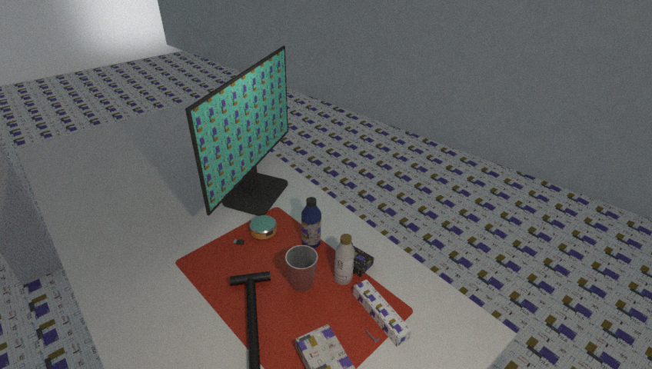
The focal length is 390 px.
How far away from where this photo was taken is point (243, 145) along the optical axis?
1.241 meters

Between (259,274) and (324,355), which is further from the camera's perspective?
(259,274)

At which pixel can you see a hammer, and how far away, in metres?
(251, 312), 0.987 metres

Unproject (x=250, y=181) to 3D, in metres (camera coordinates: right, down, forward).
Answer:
(-0.265, -0.009, 1.367)

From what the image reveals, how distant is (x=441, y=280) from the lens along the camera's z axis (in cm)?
111.7

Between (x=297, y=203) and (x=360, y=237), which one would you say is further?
(x=297, y=203)

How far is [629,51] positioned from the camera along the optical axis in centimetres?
224.3

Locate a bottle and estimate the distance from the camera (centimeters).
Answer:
[311,224], 114.6 centimeters

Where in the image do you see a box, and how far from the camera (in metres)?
(382, 313), 0.981 metres

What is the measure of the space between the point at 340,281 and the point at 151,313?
503mm

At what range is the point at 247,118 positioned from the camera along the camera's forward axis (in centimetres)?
122.5

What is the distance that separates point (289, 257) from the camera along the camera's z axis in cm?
105.8

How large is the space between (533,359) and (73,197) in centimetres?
200.3

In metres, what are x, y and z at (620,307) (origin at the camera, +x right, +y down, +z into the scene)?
(1.500, 0.629, 1.989)

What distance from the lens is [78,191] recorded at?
4.616 ft

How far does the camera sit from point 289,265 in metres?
1.010

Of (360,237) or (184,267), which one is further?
(360,237)

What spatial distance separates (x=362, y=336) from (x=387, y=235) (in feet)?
4.713

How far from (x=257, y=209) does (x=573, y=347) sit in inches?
63.14

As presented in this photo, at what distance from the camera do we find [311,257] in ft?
3.528
